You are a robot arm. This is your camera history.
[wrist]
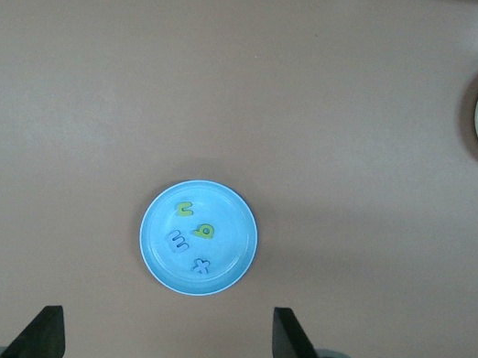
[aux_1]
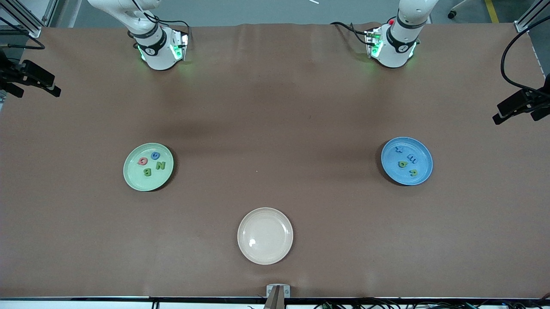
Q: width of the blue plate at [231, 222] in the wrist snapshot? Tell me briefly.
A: Around 202 millimeters, I'd say.
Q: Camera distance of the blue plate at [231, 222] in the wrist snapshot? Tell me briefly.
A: 624 millimeters or so.
